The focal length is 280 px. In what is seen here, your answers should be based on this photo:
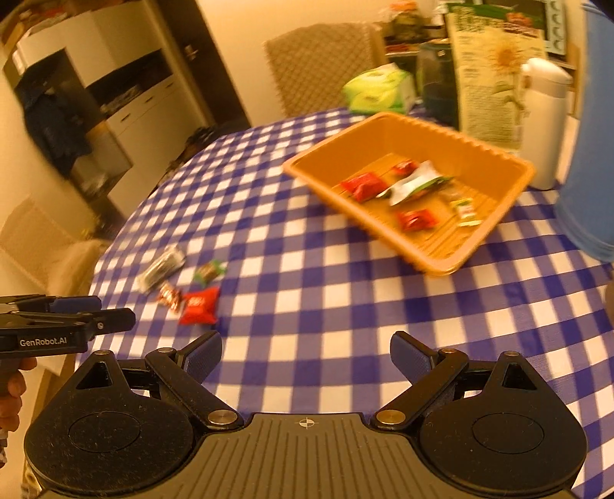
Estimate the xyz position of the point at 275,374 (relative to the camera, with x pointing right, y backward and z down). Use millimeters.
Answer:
(-30, -267, 107)

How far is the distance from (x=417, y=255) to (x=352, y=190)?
0.169m

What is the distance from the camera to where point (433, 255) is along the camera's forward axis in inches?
11.72

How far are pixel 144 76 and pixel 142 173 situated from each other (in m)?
1.182

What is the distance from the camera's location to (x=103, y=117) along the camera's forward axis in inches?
65.23

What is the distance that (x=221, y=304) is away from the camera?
13.52 inches

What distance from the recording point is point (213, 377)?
0.928 feet

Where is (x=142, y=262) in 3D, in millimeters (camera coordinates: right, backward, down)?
(-289, -454, -5)

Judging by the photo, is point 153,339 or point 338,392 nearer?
point 338,392

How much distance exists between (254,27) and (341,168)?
1188mm

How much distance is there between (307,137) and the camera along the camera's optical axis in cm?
56.3

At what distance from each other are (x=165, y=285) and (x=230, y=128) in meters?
3.008

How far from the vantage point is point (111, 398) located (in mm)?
54

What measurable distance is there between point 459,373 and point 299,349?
0.217 metres

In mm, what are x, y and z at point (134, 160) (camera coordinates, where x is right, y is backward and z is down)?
(-1459, -2025, -897)

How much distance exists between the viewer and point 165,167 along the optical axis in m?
2.419

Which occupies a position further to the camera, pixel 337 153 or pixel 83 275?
pixel 83 275

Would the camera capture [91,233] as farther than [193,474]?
Yes

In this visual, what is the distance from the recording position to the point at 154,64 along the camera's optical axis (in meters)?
2.200

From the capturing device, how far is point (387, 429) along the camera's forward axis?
5.4cm

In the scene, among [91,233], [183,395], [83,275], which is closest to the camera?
[183,395]

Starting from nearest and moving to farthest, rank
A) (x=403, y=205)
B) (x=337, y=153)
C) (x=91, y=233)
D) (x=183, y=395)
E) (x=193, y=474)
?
(x=193, y=474) < (x=183, y=395) < (x=403, y=205) < (x=337, y=153) < (x=91, y=233)

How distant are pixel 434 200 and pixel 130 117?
8.521ft
